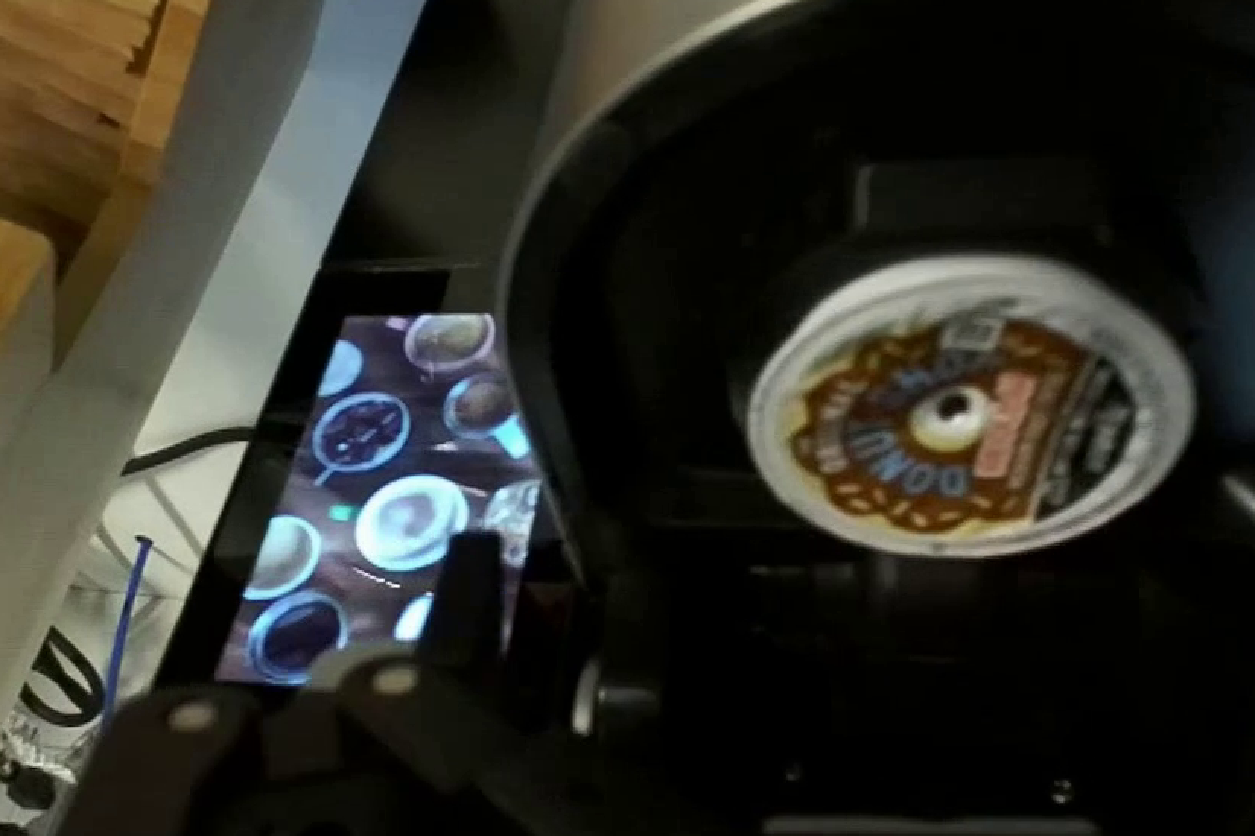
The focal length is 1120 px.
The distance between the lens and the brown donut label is 0.14 meters.
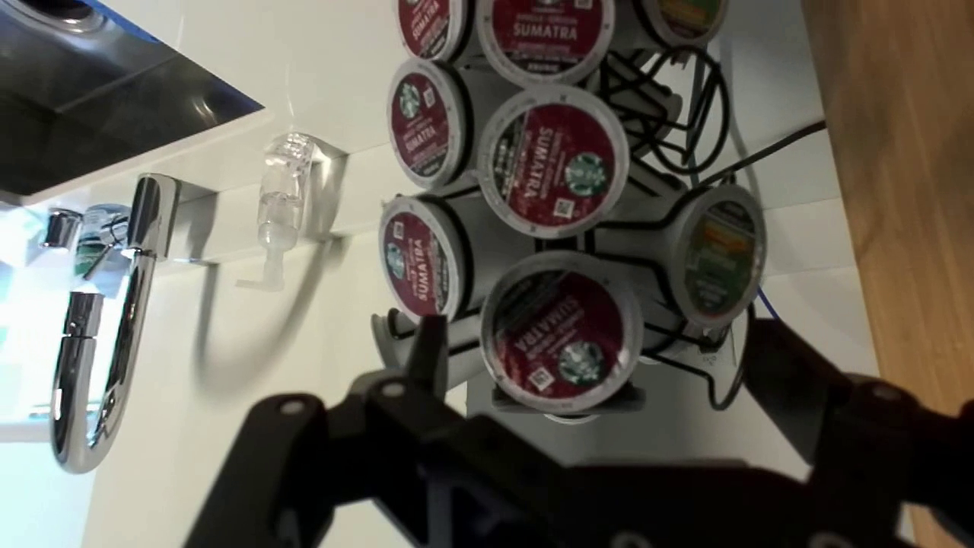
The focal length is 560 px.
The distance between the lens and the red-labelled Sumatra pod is 0.17 meters.
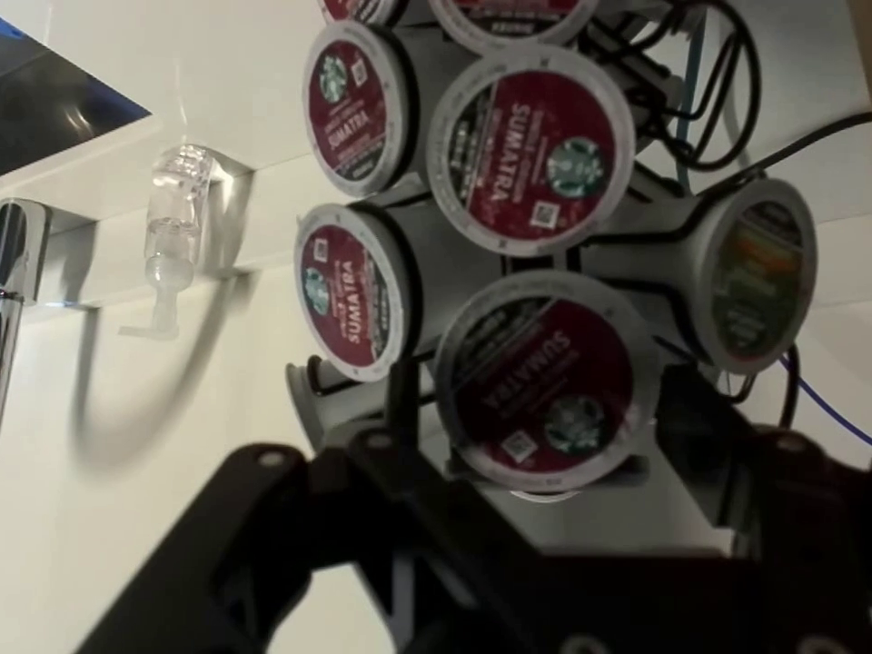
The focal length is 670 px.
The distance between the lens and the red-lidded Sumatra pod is 0.15 meters.
